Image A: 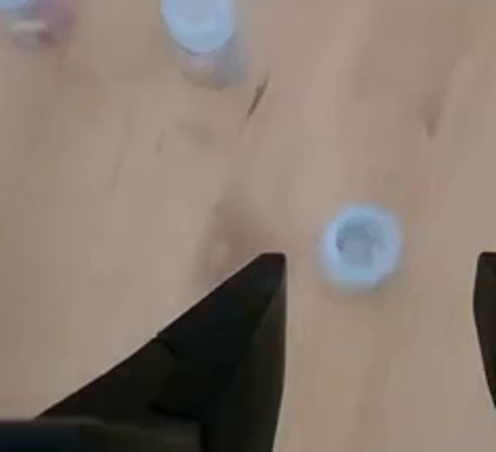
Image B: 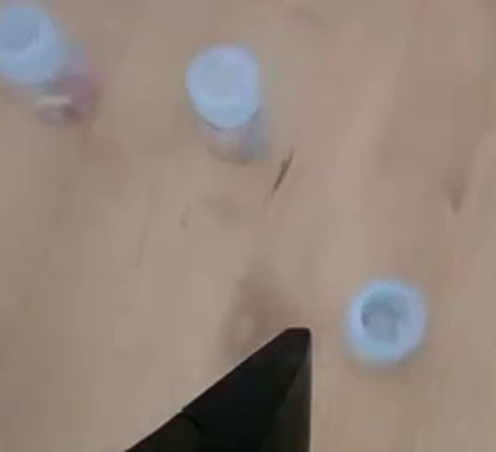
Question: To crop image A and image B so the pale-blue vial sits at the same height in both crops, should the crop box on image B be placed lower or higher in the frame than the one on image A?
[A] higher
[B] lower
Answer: B

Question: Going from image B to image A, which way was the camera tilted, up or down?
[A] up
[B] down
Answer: B

